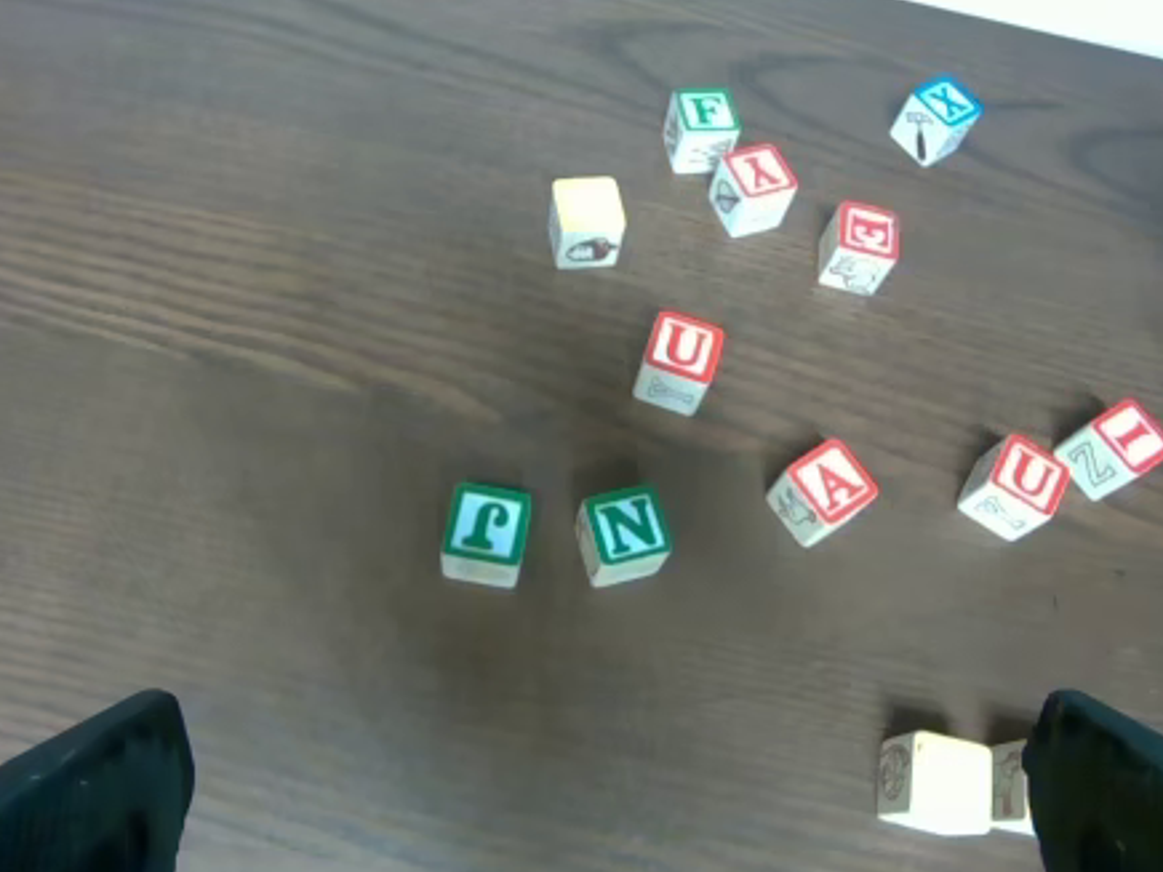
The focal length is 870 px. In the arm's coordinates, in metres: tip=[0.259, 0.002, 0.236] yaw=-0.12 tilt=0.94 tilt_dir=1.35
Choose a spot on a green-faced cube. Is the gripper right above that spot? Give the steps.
Green-faced cube: pixel (484, 540)
Going straight down, the gripper lands at: (496, 836)
Gap right in the image ≈ -0.012 m
Gap up in the image ≈ 0.101 m
Image right, in the arm's axes = (cos(yaw), sin(yaw)) = (cos(-0.12), sin(-0.12)) = (0.993, -0.120)
Image up, in the arm's axes = (-sin(yaw), cos(yaw)) = (0.120, 0.993)
Move = gap right × image right + gap up × image up = -0.012 × (0.993, -0.120) + 0.101 × (0.120, 0.993) = (0.000, 0.102) m
Target = tip + move = (0.259, 0.002) + (0.000, 0.102) = (0.259, 0.104) m
Length of the move = √(0.000² + 0.102²) = 0.102 m
Lined up (within 0.02 m)? 0.102 ≥ 0.02, so no
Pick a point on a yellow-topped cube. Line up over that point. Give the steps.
Yellow-topped cube: pixel (585, 217)
Going straight down, the gripper lands at: (496, 836)
Gap right in the image ≈ 0.022 m
Gap up in the image ≈ 0.260 m
Image right, in the arm's axes = (cos(yaw), sin(yaw)) = (cos(-0.12), sin(-0.12)) = (0.993, -0.120)
Image up, in the arm's axes = (-sin(yaw), cos(yaw)) = (0.120, 0.993)
Move = gap right × image right + gap up × image up = 0.022 × (0.993, -0.120) + 0.260 × (0.120, 0.993) = (0.053, 0.256) m
Target = tip + move = (0.259, 0.002) + (0.053, 0.256) = (0.312, 0.258) m
Length of the move = √(0.053² + 0.256²) = 0.261 m
Lined up before the move (within 0.02 m)? 0.261 ≥ 0.02, so no
